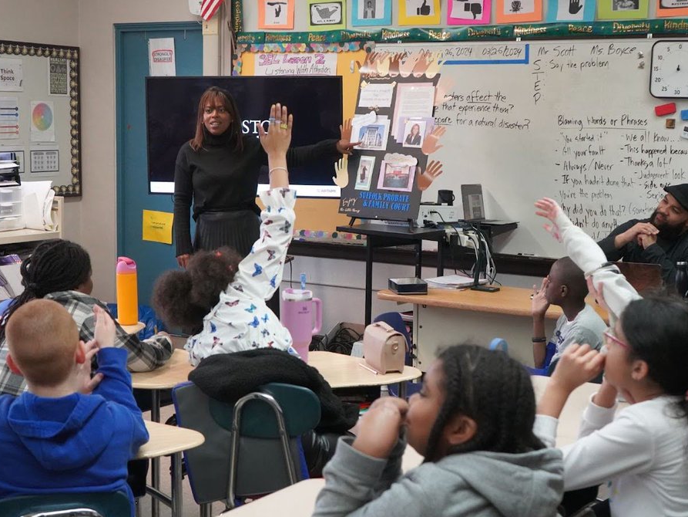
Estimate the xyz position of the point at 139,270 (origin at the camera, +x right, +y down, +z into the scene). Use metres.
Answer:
(-1.48, 0.09, 7.36)

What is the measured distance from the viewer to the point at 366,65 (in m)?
5.99

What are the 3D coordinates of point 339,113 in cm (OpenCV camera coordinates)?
(-3, -80, 561)

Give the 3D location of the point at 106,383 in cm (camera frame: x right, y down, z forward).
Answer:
(-55, 29, 237)

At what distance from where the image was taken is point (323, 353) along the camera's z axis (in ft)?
11.9

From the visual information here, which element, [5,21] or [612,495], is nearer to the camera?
[612,495]

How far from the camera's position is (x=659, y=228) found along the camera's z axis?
4789mm

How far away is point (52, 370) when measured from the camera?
7.01 feet

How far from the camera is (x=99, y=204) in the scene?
737 cm

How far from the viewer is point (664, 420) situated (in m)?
1.81

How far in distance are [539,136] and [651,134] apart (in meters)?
0.61

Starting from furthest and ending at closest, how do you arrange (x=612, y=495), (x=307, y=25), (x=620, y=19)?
(x=307, y=25), (x=620, y=19), (x=612, y=495)

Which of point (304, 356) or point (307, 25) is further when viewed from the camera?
point (307, 25)

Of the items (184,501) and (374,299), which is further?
(374,299)

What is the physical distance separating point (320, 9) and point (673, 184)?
2.39 metres

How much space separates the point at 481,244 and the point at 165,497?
2.45 meters

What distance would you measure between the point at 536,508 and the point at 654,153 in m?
4.10

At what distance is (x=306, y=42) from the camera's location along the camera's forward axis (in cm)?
623

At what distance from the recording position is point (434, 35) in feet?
19.0

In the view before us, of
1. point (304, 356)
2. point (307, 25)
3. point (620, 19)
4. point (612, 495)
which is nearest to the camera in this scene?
point (612, 495)

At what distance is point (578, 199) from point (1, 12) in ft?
13.0

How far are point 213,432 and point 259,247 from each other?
0.64m
